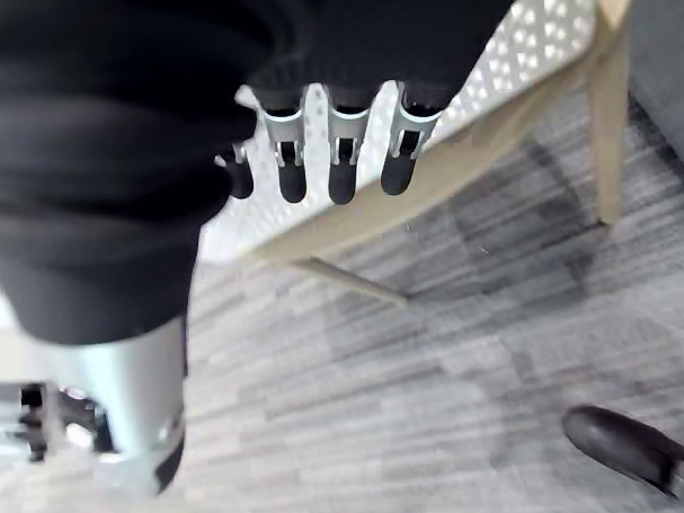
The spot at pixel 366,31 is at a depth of 7 cm.
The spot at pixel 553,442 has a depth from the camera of 49 cm.
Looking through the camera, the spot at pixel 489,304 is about 57 cm away.
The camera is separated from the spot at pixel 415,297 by 65 cm.
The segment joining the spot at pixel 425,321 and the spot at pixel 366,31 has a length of 60 cm.
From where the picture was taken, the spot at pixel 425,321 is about 63 cm away.
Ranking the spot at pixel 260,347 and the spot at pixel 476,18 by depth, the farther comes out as the spot at pixel 260,347.
